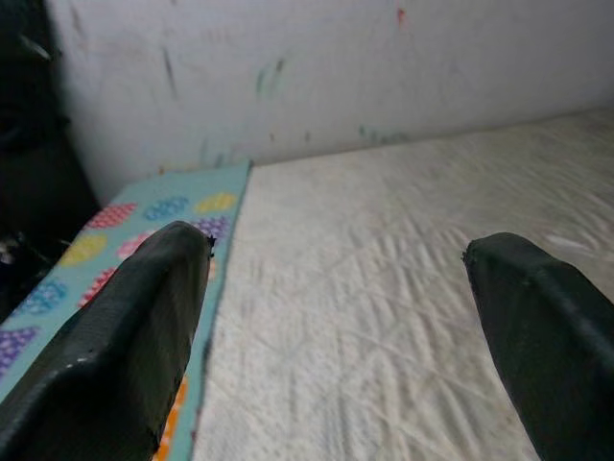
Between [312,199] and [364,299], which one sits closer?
[364,299]

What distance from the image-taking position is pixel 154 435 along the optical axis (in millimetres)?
73

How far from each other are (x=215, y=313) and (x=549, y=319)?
2.272ft

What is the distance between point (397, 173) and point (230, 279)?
0.577 meters

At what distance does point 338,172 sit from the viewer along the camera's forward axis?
1.180 meters

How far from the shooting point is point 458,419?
47.6 centimetres

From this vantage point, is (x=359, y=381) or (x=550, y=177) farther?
(x=550, y=177)

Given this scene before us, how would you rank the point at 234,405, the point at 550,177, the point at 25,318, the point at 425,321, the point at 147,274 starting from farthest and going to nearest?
the point at 550,177 → the point at 25,318 → the point at 425,321 → the point at 234,405 → the point at 147,274

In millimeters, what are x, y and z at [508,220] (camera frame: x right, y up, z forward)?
(427, 13, 831)

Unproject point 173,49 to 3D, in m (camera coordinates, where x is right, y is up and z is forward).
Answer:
(-0.410, 0.539, 1.192)

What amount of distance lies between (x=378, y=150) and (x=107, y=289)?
128.0 centimetres

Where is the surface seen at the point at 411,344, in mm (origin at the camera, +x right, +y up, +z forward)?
(154, -175, 584)

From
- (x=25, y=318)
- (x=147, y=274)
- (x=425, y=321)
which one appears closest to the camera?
(x=147, y=274)

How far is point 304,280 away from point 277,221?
0.256 metres

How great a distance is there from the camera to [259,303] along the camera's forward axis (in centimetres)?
72.0

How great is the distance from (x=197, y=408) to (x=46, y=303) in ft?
1.616

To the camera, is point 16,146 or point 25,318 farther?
point 16,146

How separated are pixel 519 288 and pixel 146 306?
2.81 inches

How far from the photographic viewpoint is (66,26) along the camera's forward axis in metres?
1.149

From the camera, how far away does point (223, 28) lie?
46.07 inches

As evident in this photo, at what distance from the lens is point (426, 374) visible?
1.759ft

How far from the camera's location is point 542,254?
83 mm

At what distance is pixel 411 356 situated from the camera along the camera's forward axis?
0.565 metres
